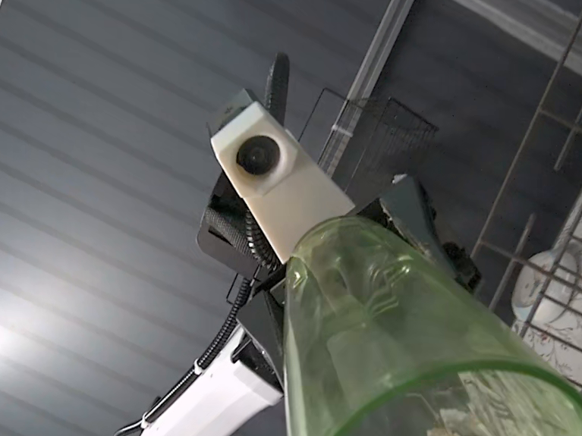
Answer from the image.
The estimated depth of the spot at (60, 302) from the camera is 33.5 inches.
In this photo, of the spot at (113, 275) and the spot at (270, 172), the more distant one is the spot at (113, 275).
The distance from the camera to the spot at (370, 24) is 32.8 inches.
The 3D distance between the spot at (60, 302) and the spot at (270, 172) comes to 28.5 inches.
